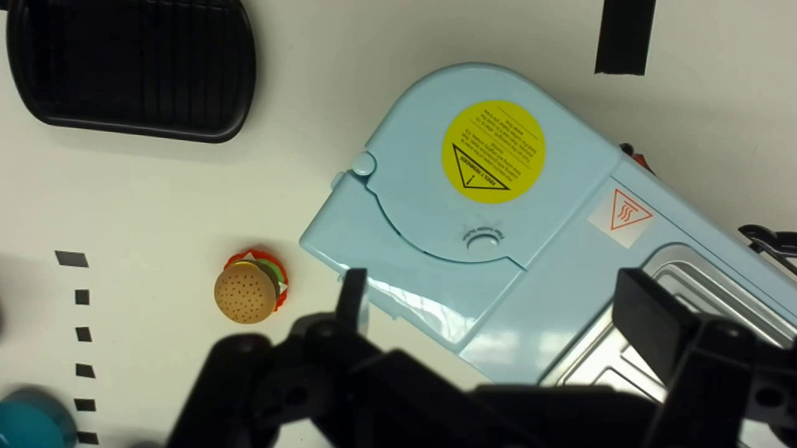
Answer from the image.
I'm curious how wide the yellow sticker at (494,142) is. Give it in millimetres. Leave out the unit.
65
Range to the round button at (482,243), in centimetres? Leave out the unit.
30.5
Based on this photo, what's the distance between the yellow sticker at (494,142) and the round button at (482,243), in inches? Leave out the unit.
2.6
